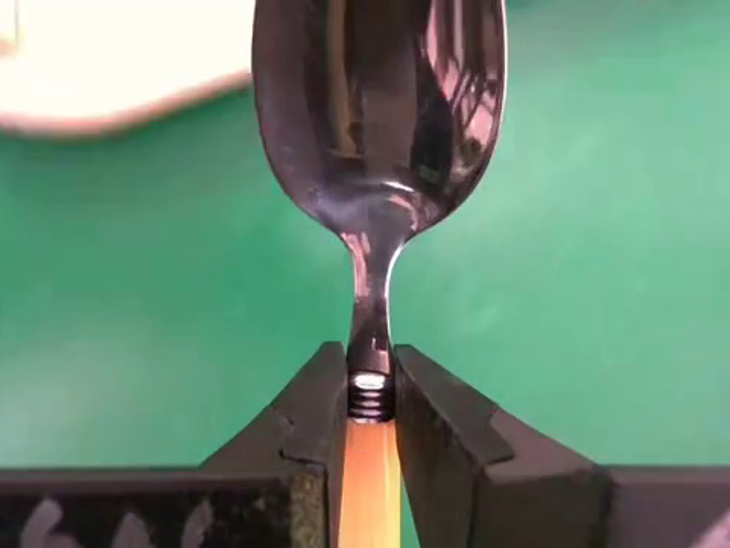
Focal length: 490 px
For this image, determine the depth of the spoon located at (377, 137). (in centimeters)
9.8 centimeters.
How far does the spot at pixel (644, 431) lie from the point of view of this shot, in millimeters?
319 millimeters.
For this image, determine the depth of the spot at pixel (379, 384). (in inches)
3.8 inches.
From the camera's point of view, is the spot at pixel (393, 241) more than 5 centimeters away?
Yep.
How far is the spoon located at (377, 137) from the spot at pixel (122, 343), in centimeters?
20.2 centimeters.
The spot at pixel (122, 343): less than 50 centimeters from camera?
Yep.
